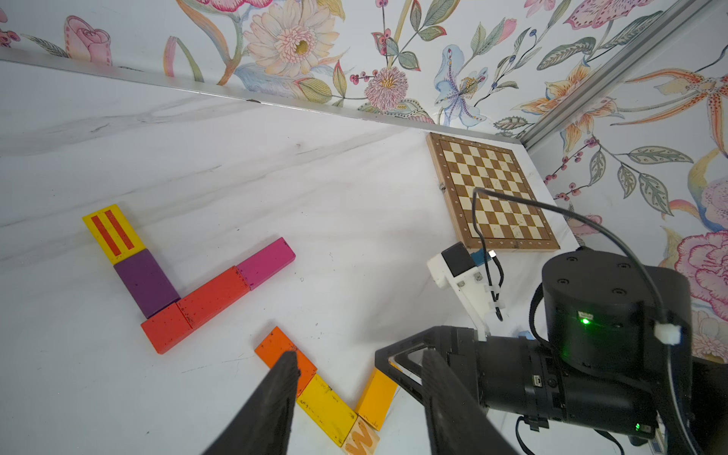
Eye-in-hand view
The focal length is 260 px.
Query: what sideways move puts the gripper in line with the purple block seen at column 145, row 281 in centimeters?
Result: 20.5 to the left
Query: Robot hand: nearer to the striped yellow block seen at column 113, row 232 or to the magenta block seen at column 267, row 260?
Result: magenta block
Query: Along the line the hand is pointing, how far ahead of the fingertips does the purple block seen at column 145, row 281 lie in centimeters? Just the number.
Result: 13.1
